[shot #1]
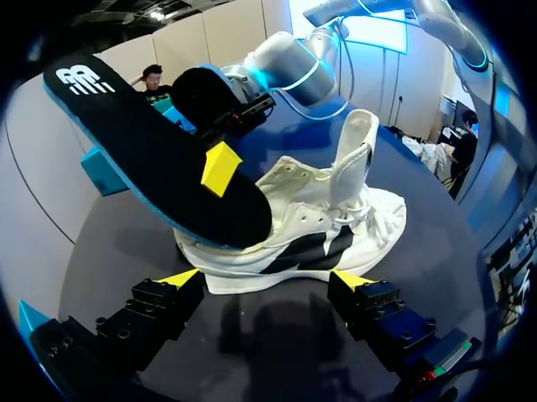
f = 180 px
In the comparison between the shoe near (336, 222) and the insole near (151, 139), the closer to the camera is the insole.
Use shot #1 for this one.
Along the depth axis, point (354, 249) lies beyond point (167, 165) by 2.8 inches.
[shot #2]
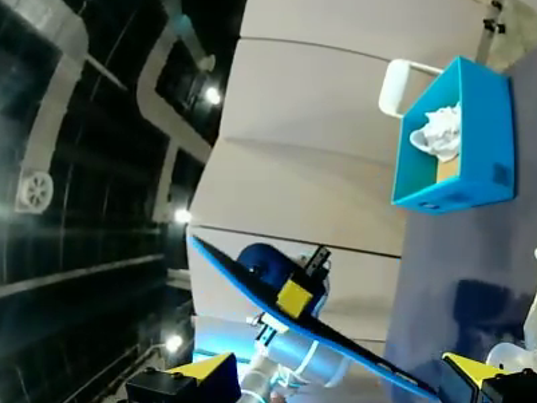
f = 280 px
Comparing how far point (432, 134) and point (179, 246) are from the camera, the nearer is point (432, 134).
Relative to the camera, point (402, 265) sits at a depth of 36.5 inches.
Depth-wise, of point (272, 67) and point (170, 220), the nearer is point (272, 67).
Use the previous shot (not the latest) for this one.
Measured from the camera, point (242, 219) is 5.8 inches away.
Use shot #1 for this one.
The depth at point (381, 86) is 58.3 inches.
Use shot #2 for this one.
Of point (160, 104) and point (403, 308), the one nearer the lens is point (403, 308).
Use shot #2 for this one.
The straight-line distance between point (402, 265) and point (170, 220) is 228.1 inches.
